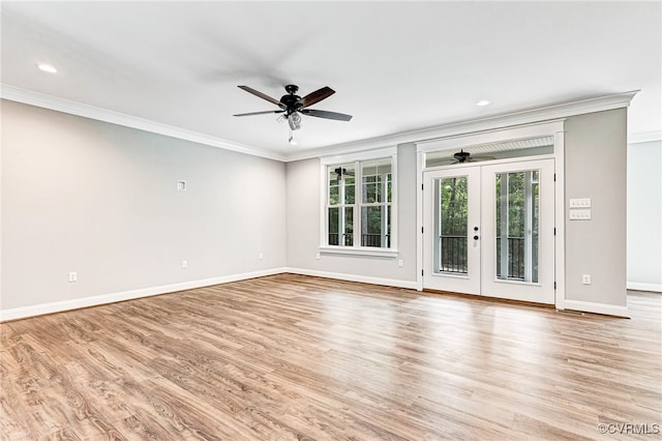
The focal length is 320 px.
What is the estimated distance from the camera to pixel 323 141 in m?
6.17

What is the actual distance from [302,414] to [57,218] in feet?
13.7

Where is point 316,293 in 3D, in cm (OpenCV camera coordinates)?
(-25, 119, 523)

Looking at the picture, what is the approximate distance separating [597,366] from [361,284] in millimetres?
3869

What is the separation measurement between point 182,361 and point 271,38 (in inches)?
110

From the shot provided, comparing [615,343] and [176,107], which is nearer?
[615,343]

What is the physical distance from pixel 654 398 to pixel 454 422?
143cm

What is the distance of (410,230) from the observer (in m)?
5.65

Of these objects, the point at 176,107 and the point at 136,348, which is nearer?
the point at 136,348

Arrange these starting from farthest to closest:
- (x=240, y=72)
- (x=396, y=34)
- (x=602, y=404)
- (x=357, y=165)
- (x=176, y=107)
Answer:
(x=357, y=165) > (x=176, y=107) > (x=240, y=72) > (x=396, y=34) > (x=602, y=404)

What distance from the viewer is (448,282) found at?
17.2ft

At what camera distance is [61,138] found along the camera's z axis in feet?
13.7

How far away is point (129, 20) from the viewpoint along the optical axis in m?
2.46

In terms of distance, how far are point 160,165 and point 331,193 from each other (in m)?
3.24

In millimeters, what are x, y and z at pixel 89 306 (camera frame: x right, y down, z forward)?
(-3287, 1175, 4359)

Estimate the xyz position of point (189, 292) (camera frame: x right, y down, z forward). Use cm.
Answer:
(-235, 120, 533)

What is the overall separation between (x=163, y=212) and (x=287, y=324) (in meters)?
3.04

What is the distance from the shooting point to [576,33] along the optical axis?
2625mm

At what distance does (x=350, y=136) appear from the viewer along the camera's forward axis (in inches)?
229

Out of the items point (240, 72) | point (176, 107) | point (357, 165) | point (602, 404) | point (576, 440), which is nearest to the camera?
point (576, 440)

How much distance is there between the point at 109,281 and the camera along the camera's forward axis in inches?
181

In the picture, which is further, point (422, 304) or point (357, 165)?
point (357, 165)

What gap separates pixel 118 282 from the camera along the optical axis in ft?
15.4
